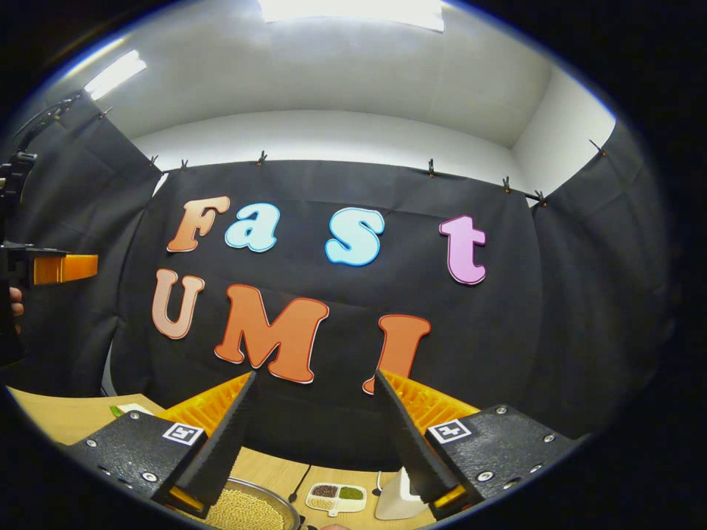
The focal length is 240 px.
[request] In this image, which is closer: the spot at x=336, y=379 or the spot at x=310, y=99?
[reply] spot at x=336, y=379
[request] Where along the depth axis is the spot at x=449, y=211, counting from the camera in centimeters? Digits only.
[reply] 62.7
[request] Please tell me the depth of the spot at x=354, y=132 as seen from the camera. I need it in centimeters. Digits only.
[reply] 134.2
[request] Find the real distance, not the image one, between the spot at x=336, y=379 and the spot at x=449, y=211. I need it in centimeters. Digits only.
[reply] 59.2
